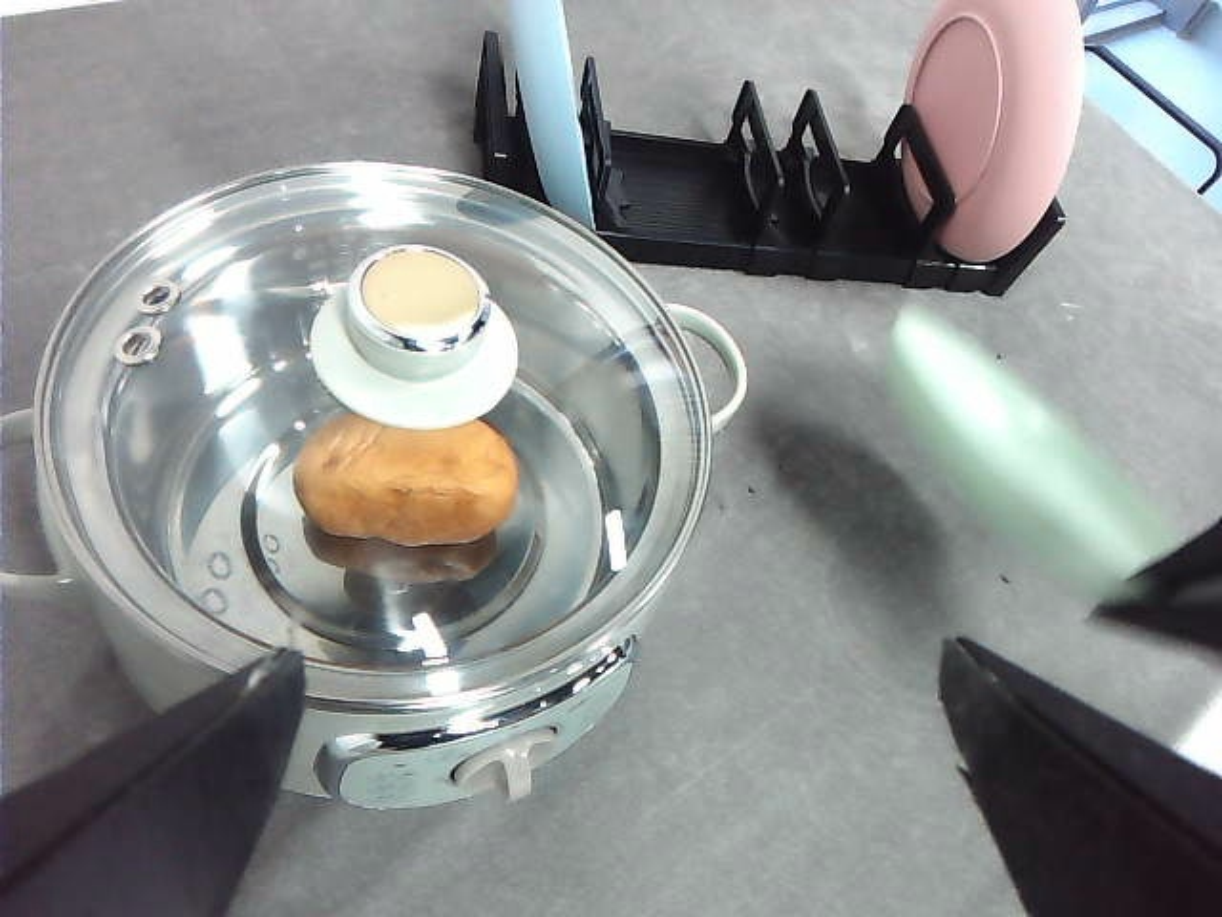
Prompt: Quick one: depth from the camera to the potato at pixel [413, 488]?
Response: 36.1 cm.

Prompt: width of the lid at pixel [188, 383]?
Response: 24.0 cm.

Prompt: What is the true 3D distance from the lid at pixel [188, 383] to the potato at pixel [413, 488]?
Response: 10.2 cm.

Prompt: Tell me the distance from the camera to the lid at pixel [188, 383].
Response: 35.9 cm.

